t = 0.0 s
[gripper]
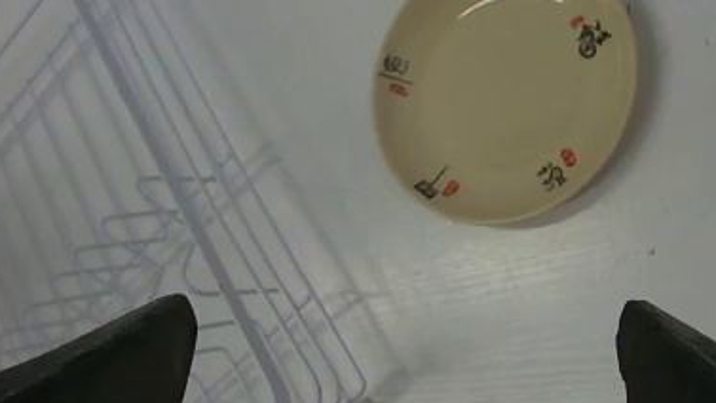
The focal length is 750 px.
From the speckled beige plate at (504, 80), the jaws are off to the left as seen in the photo.
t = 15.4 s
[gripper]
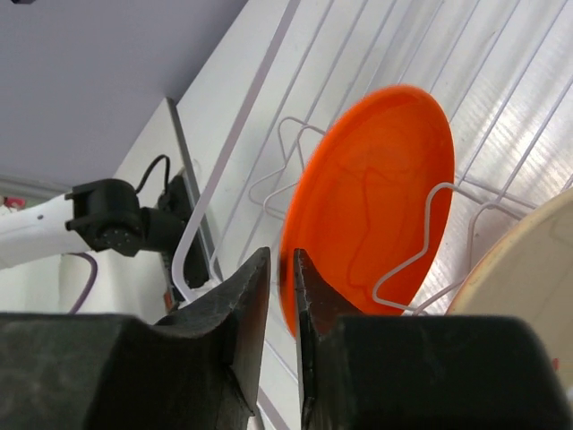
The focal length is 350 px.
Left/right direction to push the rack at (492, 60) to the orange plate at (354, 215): left.
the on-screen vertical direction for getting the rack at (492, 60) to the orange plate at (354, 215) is down
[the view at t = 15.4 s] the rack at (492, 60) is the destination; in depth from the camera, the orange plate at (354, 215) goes farther
